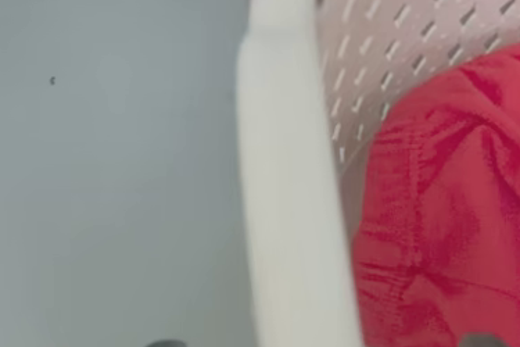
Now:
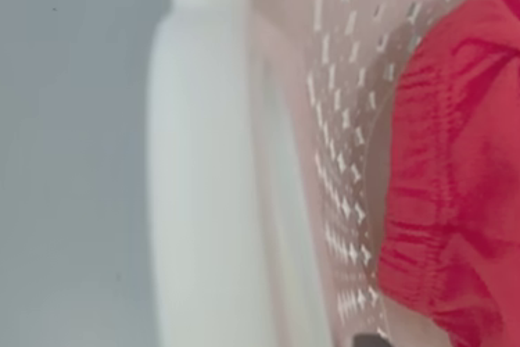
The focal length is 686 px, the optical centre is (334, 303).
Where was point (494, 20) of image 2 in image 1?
[462, 92]
